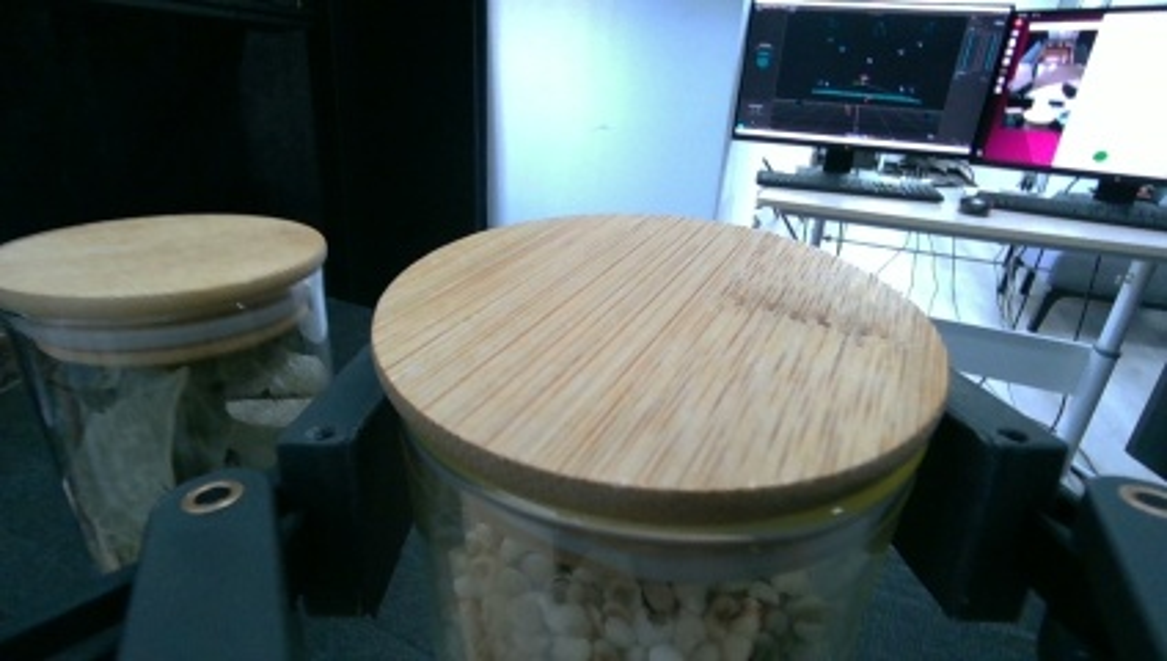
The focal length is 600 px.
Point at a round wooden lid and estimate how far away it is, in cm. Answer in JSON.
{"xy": [653, 367], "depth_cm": 6.7}
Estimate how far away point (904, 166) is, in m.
1.63
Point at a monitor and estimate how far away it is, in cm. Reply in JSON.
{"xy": [865, 78], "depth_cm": 153.7}
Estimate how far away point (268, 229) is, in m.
0.16
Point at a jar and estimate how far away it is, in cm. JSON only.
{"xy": [163, 307], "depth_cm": 11.8}
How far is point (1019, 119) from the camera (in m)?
1.47
